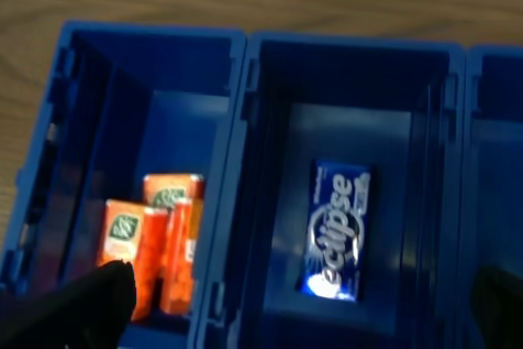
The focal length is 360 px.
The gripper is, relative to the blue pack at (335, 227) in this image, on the left.
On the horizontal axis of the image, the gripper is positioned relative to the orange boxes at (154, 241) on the right.
